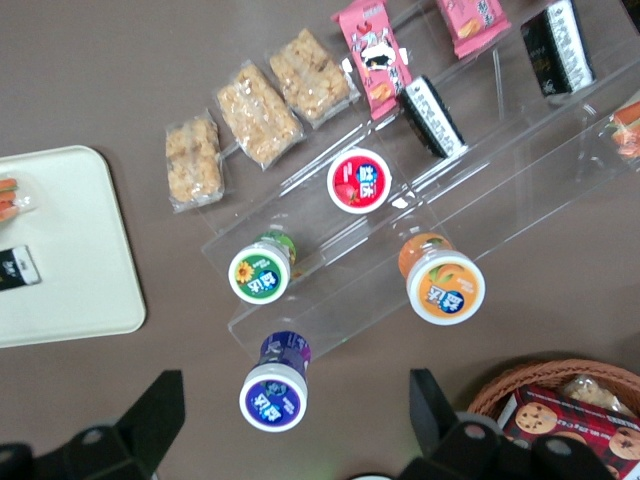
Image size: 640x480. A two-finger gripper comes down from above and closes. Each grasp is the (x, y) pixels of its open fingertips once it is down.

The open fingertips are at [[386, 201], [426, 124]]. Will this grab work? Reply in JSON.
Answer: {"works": false, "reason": "finger_hits_object"}

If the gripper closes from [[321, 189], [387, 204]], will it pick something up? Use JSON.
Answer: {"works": true}

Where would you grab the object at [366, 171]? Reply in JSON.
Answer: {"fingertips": [[321, 195], [396, 162]]}

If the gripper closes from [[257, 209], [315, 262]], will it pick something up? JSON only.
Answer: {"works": false, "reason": "slips"}

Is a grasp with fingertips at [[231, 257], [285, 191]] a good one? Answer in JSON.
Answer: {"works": false, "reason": "slips"}

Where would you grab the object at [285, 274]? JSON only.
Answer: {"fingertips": [[233, 244], [296, 288]]}

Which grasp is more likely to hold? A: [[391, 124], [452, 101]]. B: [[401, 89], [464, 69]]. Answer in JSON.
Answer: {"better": "A", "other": "finger_hits_object"}

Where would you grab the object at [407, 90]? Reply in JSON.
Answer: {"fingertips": [[403, 136], [450, 105]]}

